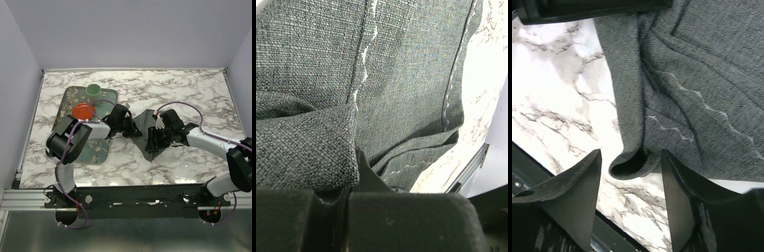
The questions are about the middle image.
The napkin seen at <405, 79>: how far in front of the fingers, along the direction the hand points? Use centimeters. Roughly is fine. 6 cm
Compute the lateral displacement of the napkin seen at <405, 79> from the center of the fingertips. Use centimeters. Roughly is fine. 4 cm to the right
